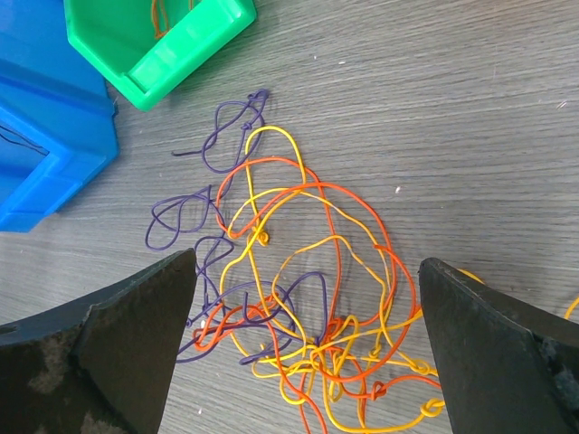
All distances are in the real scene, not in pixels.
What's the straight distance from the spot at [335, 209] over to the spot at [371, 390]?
105 mm.
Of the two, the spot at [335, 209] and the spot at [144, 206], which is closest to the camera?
The spot at [335, 209].
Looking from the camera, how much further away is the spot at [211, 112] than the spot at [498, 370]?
226 mm.
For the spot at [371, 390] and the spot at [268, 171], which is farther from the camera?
The spot at [268, 171].
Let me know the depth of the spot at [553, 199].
171 mm.
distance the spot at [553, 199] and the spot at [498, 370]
122 mm.
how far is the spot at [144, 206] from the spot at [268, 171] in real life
137 mm.
